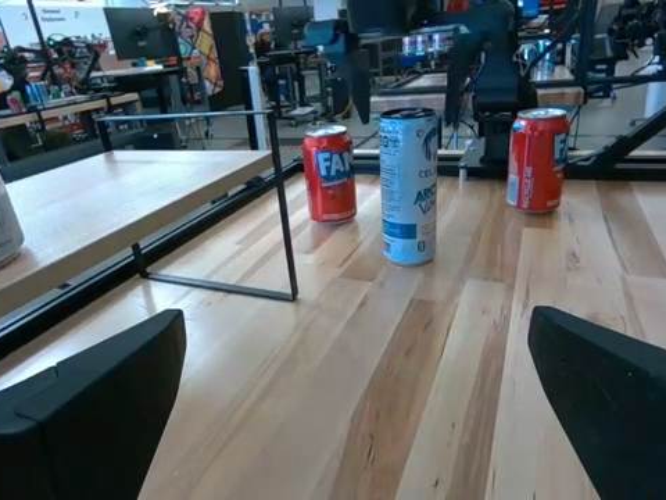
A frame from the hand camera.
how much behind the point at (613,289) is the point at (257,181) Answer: About 0.381 m
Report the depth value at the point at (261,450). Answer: About 0.279 m
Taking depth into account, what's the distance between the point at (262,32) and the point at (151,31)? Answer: About 1.047 m
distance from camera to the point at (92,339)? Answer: About 0.407 m
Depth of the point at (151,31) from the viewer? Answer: About 3.525 m
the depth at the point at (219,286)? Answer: About 0.479 m
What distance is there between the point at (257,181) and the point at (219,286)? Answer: About 0.355 m
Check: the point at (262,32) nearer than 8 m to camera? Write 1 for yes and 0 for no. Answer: 1
